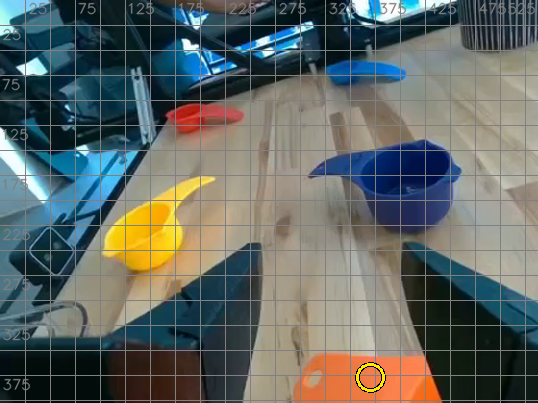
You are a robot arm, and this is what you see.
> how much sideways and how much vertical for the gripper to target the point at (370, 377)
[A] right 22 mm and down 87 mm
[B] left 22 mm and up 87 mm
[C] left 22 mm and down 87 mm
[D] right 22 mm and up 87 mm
A
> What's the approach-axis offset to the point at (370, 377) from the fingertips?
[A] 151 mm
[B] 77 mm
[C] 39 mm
C
